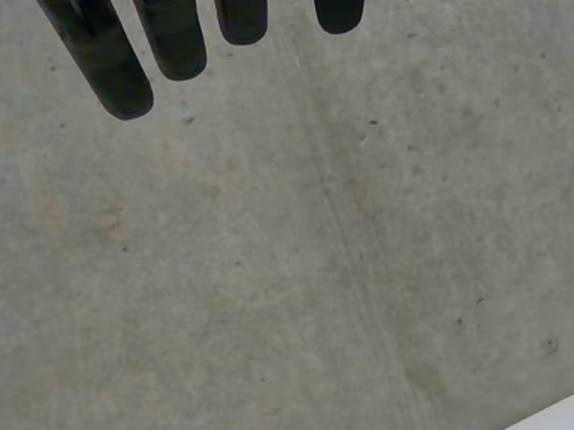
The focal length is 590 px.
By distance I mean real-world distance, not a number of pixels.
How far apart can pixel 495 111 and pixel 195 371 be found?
1.627 feet

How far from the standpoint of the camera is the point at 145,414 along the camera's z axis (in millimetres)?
652

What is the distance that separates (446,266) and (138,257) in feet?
1.206

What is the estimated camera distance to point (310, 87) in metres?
0.713

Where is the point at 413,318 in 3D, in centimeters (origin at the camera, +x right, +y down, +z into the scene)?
(15.7, 12.9, 71.1)

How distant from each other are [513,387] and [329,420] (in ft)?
0.813

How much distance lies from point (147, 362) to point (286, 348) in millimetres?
154

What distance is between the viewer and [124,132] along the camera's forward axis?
0.673 m

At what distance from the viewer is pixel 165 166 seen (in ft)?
2.223

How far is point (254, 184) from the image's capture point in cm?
69.2

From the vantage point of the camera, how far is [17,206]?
65.0 cm

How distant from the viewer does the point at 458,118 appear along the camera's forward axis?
742 millimetres

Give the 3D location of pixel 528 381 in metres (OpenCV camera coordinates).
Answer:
(0.316, 0.219, 0.729)

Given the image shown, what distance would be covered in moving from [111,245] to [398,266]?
1.088 feet

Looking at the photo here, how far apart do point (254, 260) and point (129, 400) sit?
0.204 m

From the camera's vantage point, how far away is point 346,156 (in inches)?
28.08

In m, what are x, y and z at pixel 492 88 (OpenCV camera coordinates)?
(0.270, -0.166, 0.753)

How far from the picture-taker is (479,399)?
71.6 centimetres
